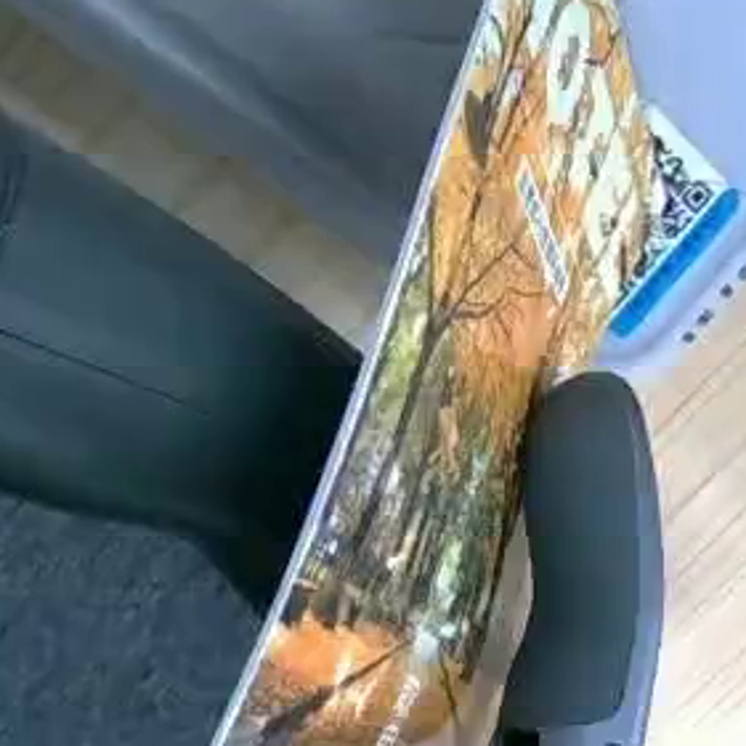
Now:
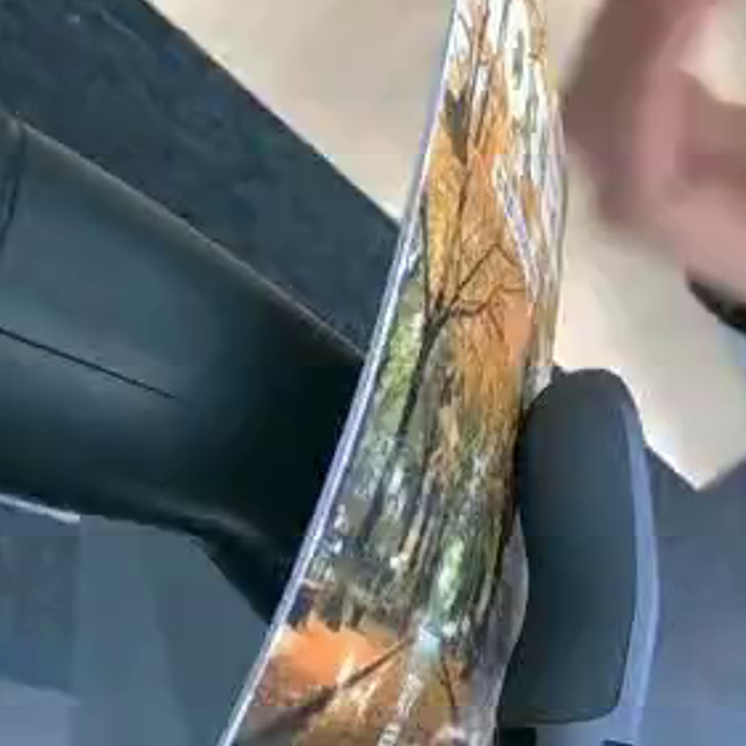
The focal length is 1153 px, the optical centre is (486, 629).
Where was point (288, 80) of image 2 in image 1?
out of view
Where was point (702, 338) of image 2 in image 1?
out of view
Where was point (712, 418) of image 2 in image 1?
out of view
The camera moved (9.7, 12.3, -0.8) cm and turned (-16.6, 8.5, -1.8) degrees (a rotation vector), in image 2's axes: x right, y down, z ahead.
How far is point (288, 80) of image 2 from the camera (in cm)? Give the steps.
In image 1: out of view, so can't triangulate
Depth by eye ~ 31.0 cm
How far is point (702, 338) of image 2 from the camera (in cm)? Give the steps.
In image 1: out of view, so can't triangulate
Depth by eye ~ 45.9 cm
